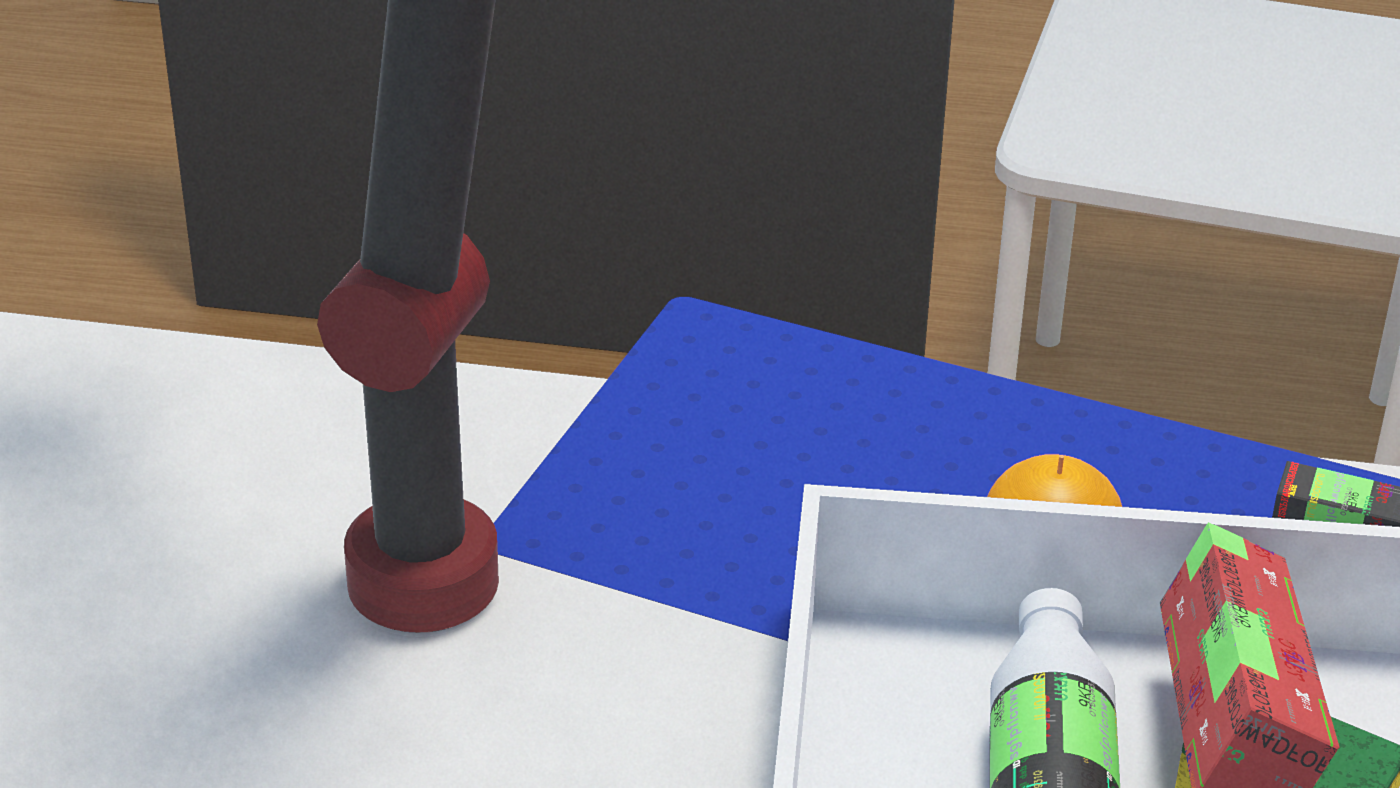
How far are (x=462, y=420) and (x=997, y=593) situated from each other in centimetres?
32.1

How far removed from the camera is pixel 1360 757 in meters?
1.099

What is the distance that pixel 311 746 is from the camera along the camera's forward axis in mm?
1153

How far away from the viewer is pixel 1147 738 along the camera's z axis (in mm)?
1161

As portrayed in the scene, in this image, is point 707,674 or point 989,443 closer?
point 707,674

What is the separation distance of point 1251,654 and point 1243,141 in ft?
4.533

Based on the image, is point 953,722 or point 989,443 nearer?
point 953,722

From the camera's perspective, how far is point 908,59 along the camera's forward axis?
8.422 feet

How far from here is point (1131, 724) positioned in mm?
1168

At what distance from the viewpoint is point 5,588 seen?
1239mm

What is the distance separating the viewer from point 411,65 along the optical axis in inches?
40.85

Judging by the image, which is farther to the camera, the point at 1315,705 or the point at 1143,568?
the point at 1143,568

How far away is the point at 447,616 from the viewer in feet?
3.970

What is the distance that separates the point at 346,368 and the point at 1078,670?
358 mm

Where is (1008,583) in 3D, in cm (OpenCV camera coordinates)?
(15.0, 9.2, 120.8)

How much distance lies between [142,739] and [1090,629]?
1.500 ft

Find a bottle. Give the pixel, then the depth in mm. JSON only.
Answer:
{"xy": [1053, 703], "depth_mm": 1096}

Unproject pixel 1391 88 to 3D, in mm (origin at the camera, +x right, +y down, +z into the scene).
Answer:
(677, -299, 2437)
